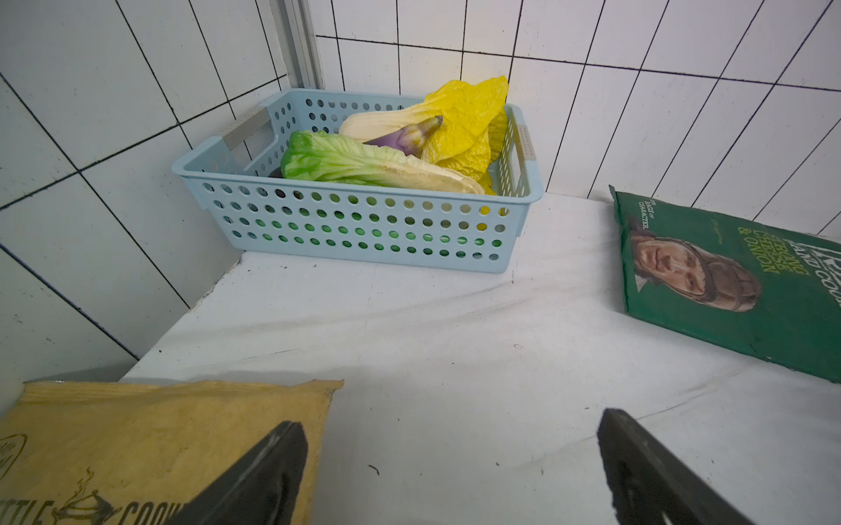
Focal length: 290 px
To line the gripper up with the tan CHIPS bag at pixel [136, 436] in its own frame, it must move 6.9 centimetres down.
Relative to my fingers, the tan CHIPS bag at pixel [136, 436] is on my left.
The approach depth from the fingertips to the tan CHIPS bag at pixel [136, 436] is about 4.4 centimetres.
